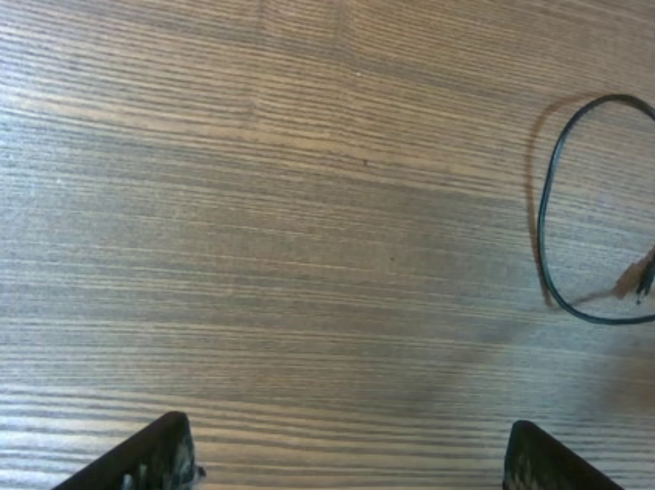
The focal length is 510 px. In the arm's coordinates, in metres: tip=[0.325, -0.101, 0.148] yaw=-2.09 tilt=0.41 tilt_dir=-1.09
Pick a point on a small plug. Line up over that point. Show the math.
Small plug: at (651, 270)
Going straight down, the gripper lands at: (280, 296)
Error right in the picture ≈ 0.223 m
Error up in the picture ≈ 0.007 m
Picture right, in the arm's axes = (cos(yaw), sin(yaw)) = (cos(-2.09), sin(-2.09)) = (-0.496, -0.868)
Picture up, in the arm's axes = (-sin(yaw), cos(yaw)) = (0.868, -0.496)
Move = error right * picture right + error up * picture up = 0.223 * (-0.496, -0.868) + 0.007 * (0.868, -0.496) = (-0.105, -0.197) m
Goal = tip + move = (0.325, -0.101) + (-0.105, -0.197) = (0.220, -0.298) m
Length of the move = sqrt((-0.105)^2 + (-0.197)^2) = 0.223 m
Already lined up (within 0.02 m)? 0.223 >= 0.02, so no
